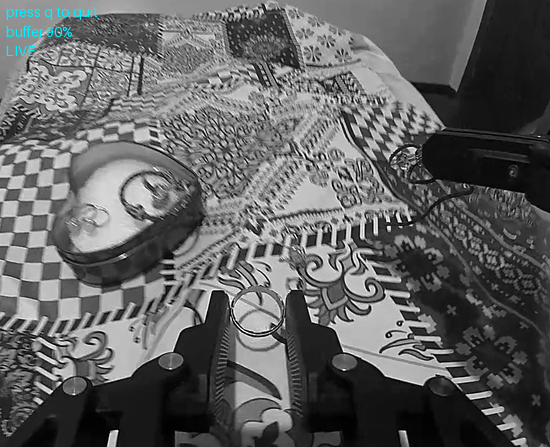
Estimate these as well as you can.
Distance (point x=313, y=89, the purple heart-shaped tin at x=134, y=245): 13.5 in
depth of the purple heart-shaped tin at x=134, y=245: 6.7 in
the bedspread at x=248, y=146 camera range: 10.7 in
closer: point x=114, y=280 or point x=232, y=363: point x=232, y=363
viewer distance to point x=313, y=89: 16.3 in
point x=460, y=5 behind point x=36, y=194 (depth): 46.6 in
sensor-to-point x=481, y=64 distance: 59.5 in
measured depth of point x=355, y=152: 10.0 in
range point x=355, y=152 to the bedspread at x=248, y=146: 3.6 in
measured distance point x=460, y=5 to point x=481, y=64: 15.8 in
